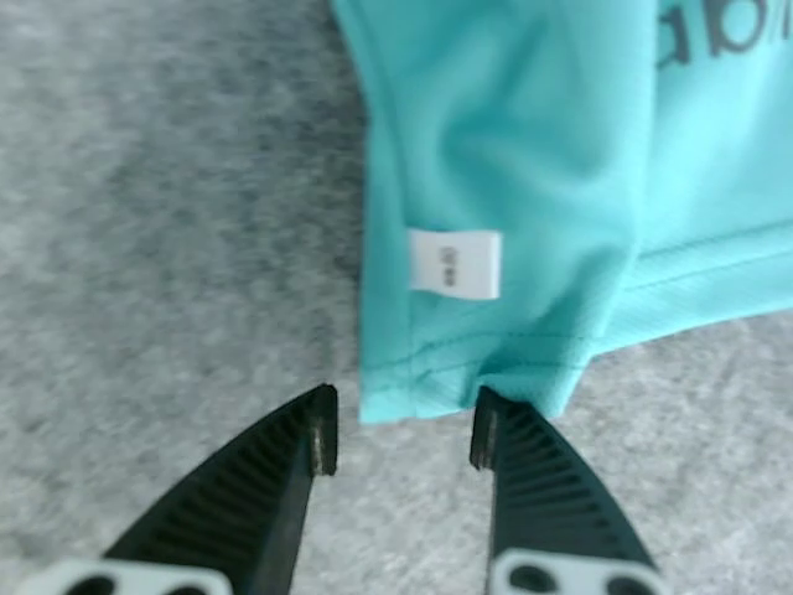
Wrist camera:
- To get the white tag onto the teal shirt at (610, 133), is the required image direction down or up?
= up
- Does the white tag appear to the left or to the right of the teal shirt at (610, 133) in the frame?
= left
- width of the white tag more than 30 mm?
= no
